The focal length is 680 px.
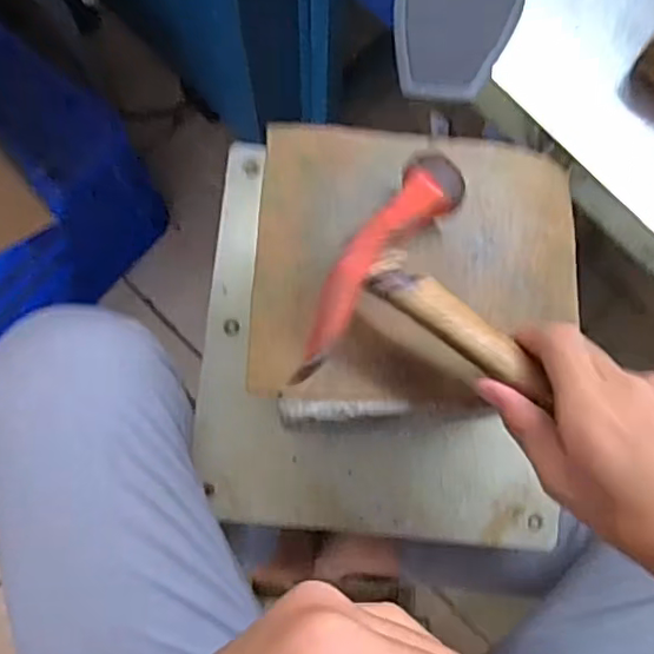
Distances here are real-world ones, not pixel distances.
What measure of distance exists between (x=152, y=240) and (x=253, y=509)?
2.684 feet

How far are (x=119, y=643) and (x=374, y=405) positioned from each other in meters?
0.215

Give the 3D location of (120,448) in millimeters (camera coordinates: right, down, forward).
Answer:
(-125, 78, 423)

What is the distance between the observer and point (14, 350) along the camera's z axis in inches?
17.78

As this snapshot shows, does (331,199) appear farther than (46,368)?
No

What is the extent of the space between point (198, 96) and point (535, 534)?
40.18 inches

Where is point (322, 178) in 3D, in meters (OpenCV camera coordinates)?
(0.000, -0.079, 0.385)

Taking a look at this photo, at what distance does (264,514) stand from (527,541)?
0.200m

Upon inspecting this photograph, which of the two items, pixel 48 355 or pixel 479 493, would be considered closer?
pixel 48 355

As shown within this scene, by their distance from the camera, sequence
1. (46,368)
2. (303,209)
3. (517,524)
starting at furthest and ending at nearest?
1. (517,524)
2. (46,368)
3. (303,209)

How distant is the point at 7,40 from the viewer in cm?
101.9

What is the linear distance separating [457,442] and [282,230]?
0.229 m

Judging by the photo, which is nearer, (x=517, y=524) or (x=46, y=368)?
(x=46, y=368)

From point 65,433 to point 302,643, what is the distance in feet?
0.940

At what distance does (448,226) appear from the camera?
0.384 meters

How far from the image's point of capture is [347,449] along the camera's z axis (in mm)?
491

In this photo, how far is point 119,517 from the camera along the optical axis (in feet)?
1.353

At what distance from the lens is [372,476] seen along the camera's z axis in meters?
0.493

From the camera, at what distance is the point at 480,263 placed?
1.243 ft

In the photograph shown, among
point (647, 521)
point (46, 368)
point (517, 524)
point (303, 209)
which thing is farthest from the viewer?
point (517, 524)

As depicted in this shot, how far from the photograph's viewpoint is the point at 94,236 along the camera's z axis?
3.419ft

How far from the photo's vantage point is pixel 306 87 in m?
1.014

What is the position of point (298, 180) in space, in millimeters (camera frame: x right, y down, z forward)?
(-13, -77, 383)
